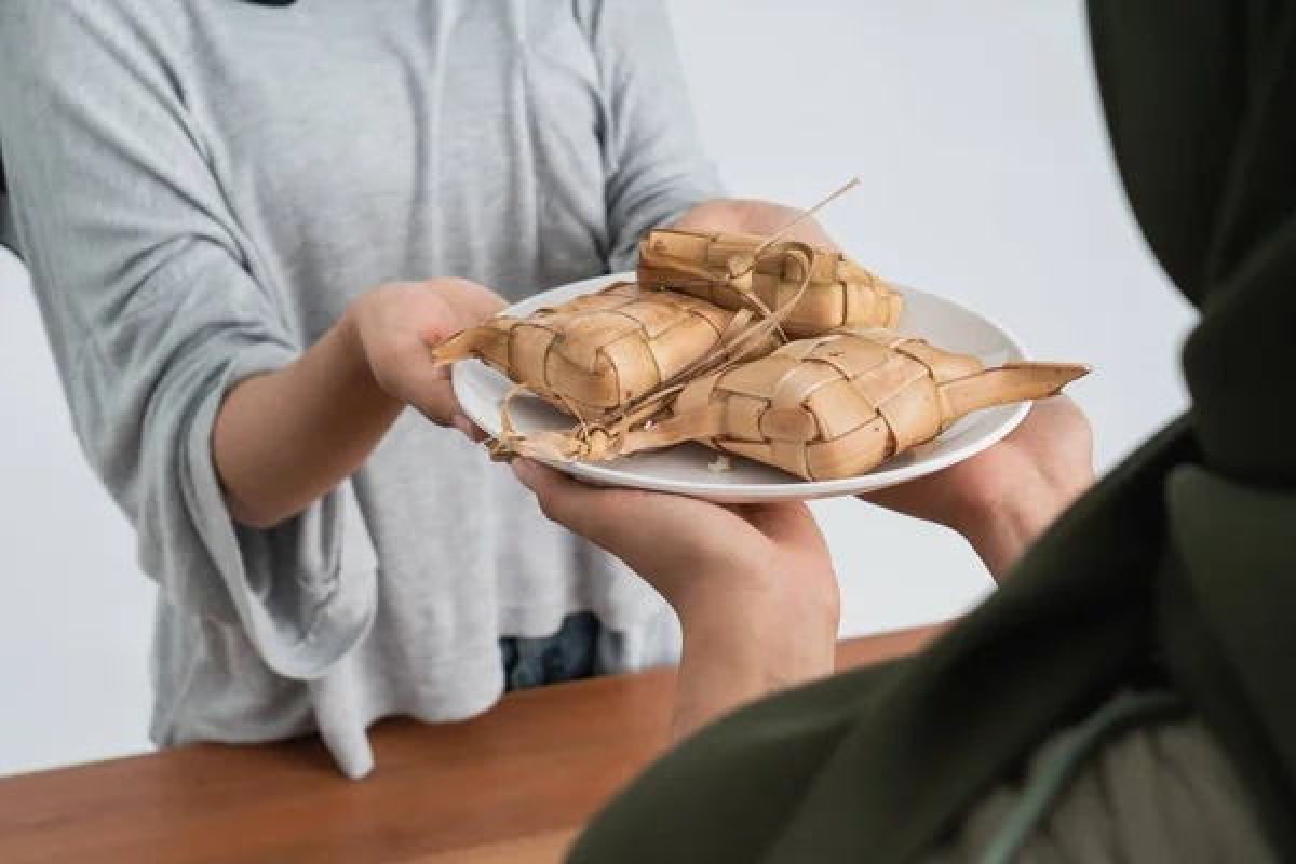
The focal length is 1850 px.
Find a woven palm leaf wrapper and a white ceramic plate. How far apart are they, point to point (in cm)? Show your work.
Woven palm leaf wrapper: pixel (824, 402), depth ≈ 73.6 cm
White ceramic plate: pixel (746, 471), depth ≈ 75.8 cm
Gap in the image plane ≈ 4.1 cm
Depth gap = 75.8 - 73.6 = 2.2 cm
Total distance = √(gap in the image plane² + depth gap²) = √(4.1² + 2.2²) = 4.7 cm
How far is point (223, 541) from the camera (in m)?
0.951
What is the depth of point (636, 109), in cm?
109.9
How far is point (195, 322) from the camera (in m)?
0.949
